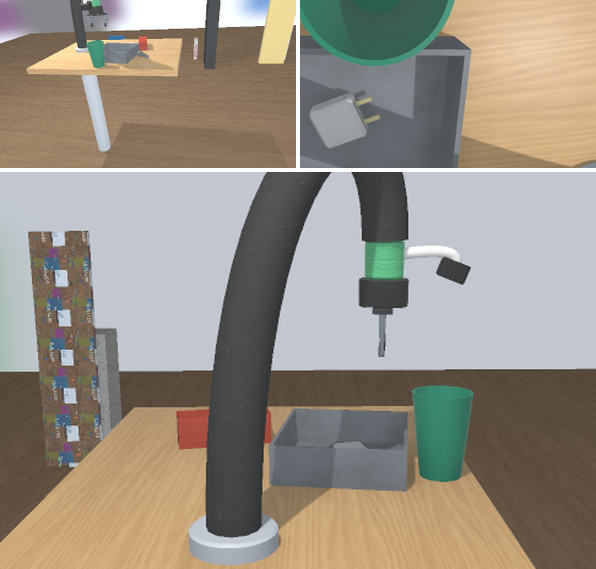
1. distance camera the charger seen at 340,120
0.234 meters.
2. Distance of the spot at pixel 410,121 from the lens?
0.271 meters.
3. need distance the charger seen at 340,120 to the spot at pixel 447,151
0.097 meters.
